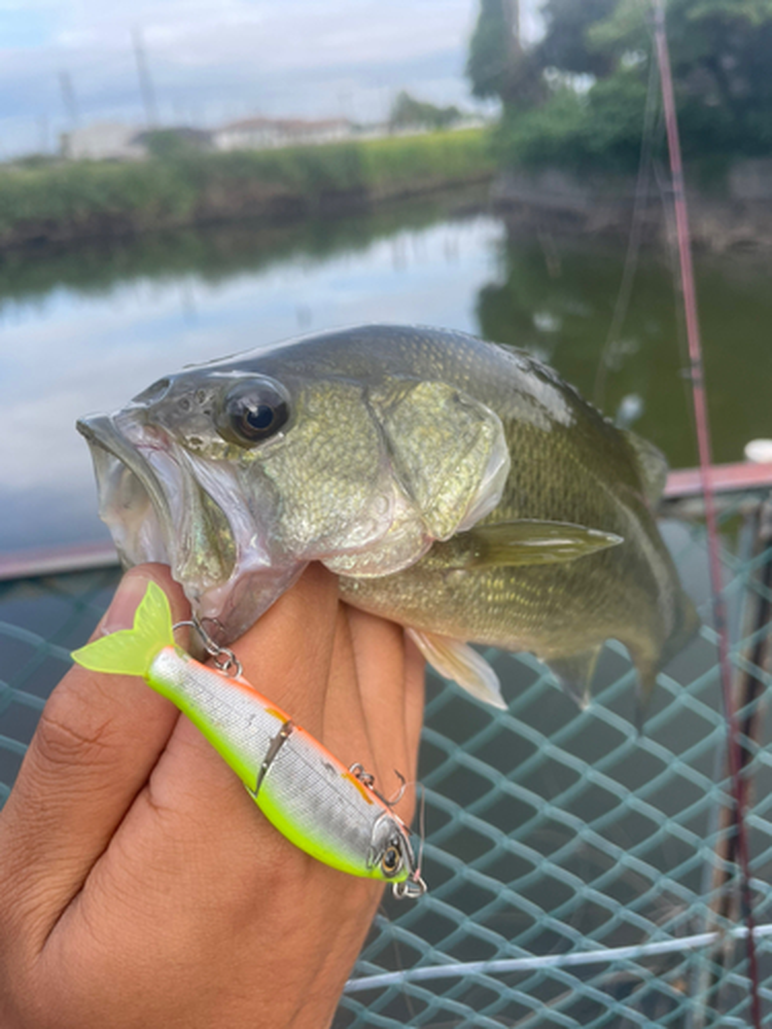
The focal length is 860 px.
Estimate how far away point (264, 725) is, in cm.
20.8
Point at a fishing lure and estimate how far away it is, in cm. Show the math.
Pixel: (266, 752)
Opposite edges: (114, 632), (423, 892)
Span in the image = sqrt((423 - 114)^2 + (892 - 632)^2) = 404 px
True span ≈ 9.8 cm
Depth = focal length * true span / span in the image = 860 * 9.8 / 404 = 20.9 cm
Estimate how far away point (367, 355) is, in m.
0.278
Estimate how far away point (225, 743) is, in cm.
20.5
